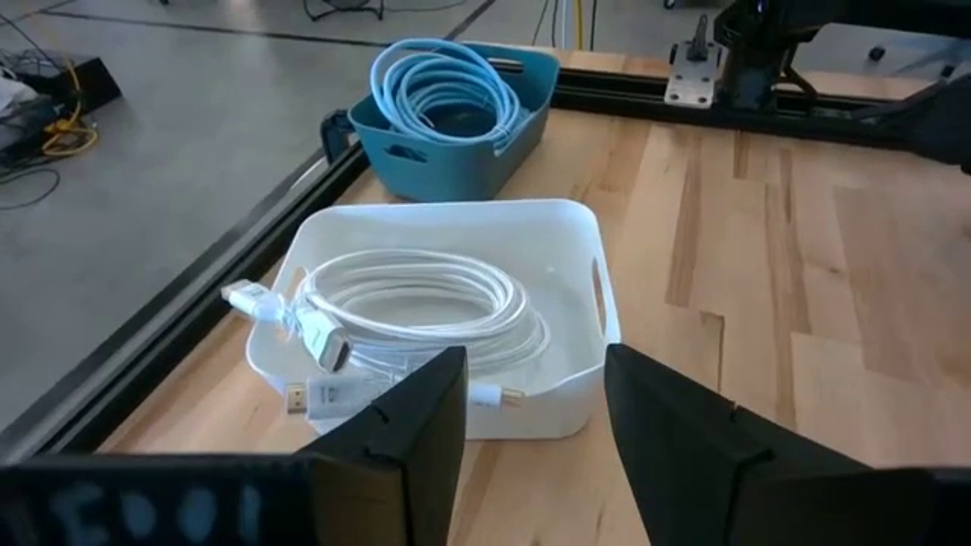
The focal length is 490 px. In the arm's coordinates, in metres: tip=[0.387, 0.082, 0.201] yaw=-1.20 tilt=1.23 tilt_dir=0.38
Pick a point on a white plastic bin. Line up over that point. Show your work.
White plastic bin: at (534, 237)
Spot straight below the gripper: below the picture
Gap right in the picture ≈ 0.016 m
Gap up in the picture ≈ 0.209 m
Picture right, in the arm's axes = (cos(yaw), sin(yaw)) = (cos(-1.20), sin(-1.20)) = (0.362, -0.932)
Picture up, in the arm's axes = (-sin(yaw), cos(yaw)) = (0.932, 0.362)
Move = gap right · picture right + gap up · picture up = 0.016 · (0.362, -0.932) + 0.209 · (0.932, 0.362) = (0.201, 0.061) m
New position = tip + move = (0.387, 0.082) + (0.201, 0.061) = (0.588, 0.143) m
Distance to move = √(0.201² + 0.061²) = 0.210 m
Lined up before moving (within 0.02 m)? 0.210 ≥ 0.02, so no
